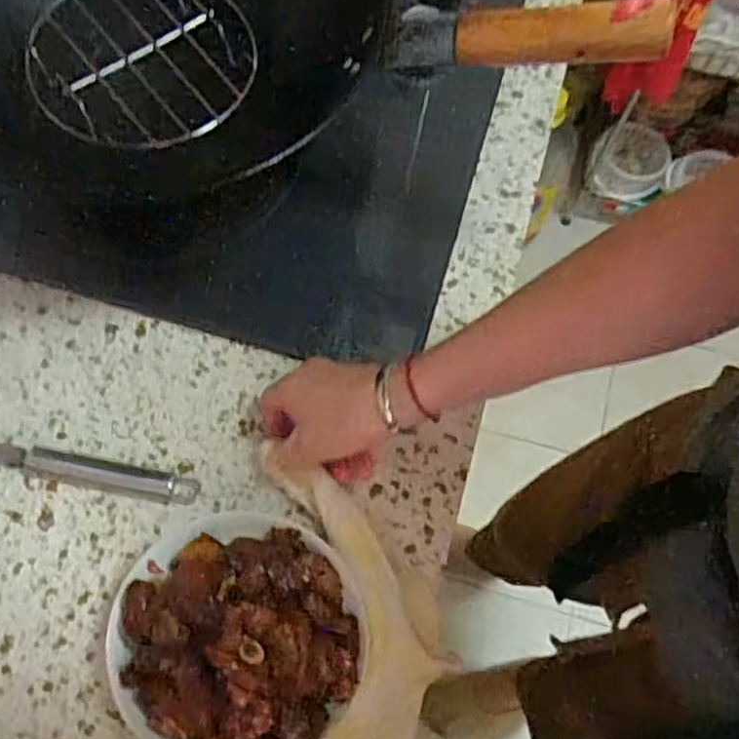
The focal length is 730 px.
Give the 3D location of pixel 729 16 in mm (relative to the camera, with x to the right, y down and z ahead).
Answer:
(565, -554, 1304)

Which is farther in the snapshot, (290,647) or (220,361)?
(220,361)

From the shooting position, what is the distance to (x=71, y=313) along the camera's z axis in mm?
580

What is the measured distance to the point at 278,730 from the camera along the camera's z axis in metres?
0.430

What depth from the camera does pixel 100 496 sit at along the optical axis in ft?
1.696

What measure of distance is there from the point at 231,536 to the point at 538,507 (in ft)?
1.427

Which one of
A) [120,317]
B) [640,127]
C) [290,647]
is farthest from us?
[640,127]

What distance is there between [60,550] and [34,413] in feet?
0.367

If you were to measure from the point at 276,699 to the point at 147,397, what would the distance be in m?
0.252

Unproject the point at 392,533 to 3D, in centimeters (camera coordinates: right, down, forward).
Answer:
(1.6, 12.0, 52.8)

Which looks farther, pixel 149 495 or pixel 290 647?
pixel 149 495

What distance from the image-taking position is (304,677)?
42.4 centimetres

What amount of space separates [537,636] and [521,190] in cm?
86.7

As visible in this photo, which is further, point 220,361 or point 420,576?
point 220,361

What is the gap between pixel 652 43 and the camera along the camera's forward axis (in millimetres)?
468

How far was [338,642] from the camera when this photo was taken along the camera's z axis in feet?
1.480

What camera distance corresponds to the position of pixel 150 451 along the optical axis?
1.753 ft

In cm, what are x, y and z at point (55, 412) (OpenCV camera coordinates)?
(-24.2, 3.3, 54.3)

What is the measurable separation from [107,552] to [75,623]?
53 millimetres

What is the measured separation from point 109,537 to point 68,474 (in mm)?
55

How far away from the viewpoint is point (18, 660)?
1.512 ft

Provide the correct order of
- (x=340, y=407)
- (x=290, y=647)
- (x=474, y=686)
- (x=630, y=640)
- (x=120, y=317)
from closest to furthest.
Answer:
1. (x=290, y=647)
2. (x=340, y=407)
3. (x=630, y=640)
4. (x=120, y=317)
5. (x=474, y=686)

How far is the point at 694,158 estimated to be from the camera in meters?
1.607
